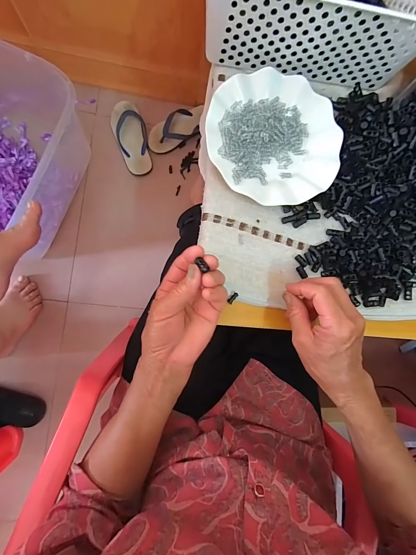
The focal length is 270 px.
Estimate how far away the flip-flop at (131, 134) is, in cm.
83.7
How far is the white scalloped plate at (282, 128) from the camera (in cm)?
36.2
